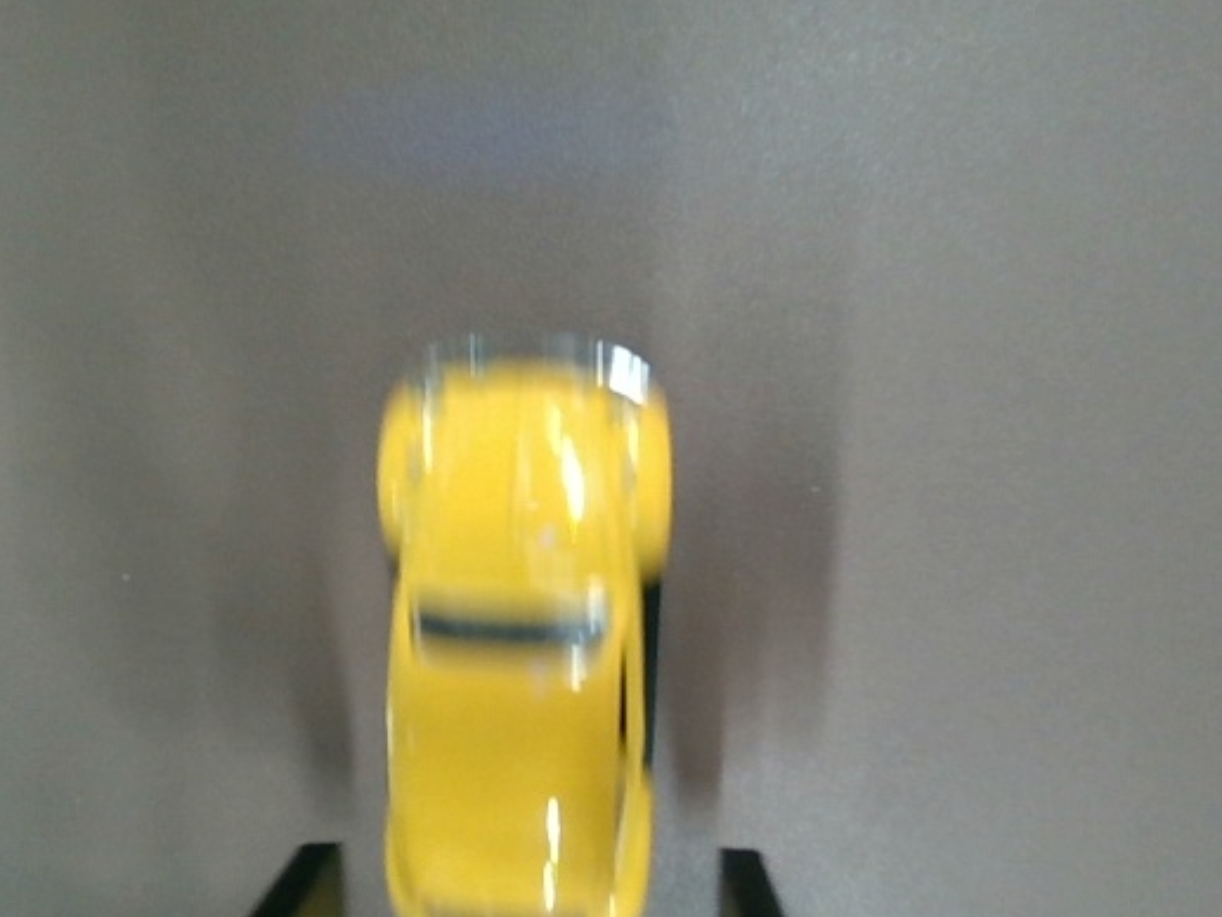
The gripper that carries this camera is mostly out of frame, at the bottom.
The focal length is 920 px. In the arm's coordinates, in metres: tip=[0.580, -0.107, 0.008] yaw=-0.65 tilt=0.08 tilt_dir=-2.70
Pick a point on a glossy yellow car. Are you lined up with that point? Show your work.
Glossy yellow car: at (525, 457)
Where the gripper would land: (536, 889)
Gap right in the image ≈ 0.003 m
Gap up in the image ≈ 0.080 m
Image right, in the arm's axes = (cos(yaw), sin(yaw)) = (cos(-0.65), sin(-0.65)) = (0.796, -0.605)
Image up, in the arm's axes = (-sin(yaw), cos(yaw)) = (0.605, 0.796)
Move = gap right · image right + gap up · image up = 0.003 · (0.796, -0.605) + 0.080 · (0.605, 0.796) = (0.051, 0.062) m
New position = tip + move = (0.580, -0.107) + (0.051, 0.062) = (0.631, -0.045) m
Length of the move = √(0.051² + 0.062²) = 0.080 m
Lined up (within 0.02 m)? 0.080 ≥ 0.02, so no
